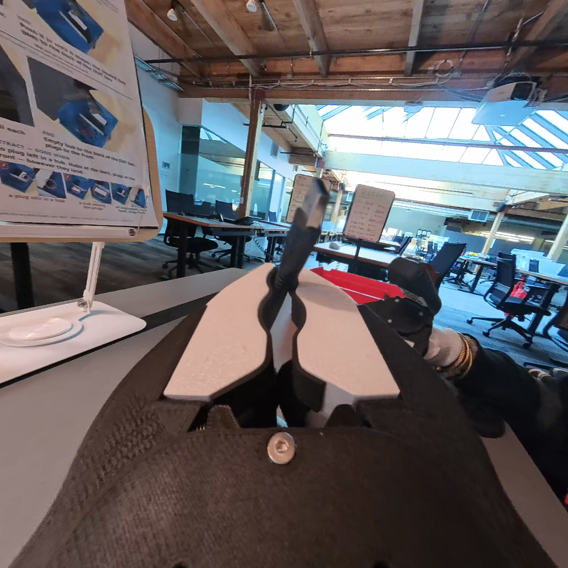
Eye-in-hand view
Work out how far pixel 553,188 is from the camera's viewpoint. A rough figure will do.
4.7 metres
Quick check: how far is pixel 32,348 from pixel 206,103? A rough figure will do.
6.1 metres
Pixel 485,113 vs pixel 32,348: is the first one nearer the camera? Reply YES or NO.
NO
How far back from the lens is pixel 445,75? A rough figure will do.
3.2 metres
If I'm looking through this camera, how far away is pixel 58,150? A rough figure will do.
0.3 metres
From where this photo was taken, how far away is pixel 160,3? A rough figure will do.
3.3 metres
distance camera pixel 206,103
A rough figure will do.
4.9 metres
Can you estimate how far pixel 58,150 is from pixel 445,75? A rough figure will do.
4.7 metres
